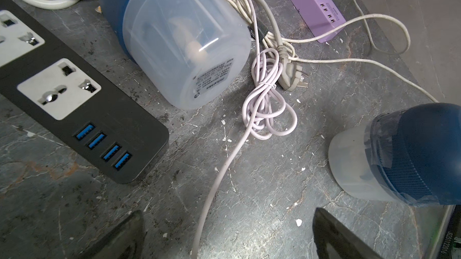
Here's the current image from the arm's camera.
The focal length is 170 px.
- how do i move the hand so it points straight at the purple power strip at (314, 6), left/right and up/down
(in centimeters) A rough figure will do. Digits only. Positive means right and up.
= [14, 13]
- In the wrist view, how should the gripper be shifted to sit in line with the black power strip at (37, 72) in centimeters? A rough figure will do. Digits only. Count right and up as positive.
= [-13, 7]
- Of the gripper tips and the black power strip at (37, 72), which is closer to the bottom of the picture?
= the gripper tips
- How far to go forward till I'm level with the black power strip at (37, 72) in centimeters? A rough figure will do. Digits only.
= 6
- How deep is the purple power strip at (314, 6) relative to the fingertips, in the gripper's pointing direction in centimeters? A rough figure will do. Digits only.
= 28
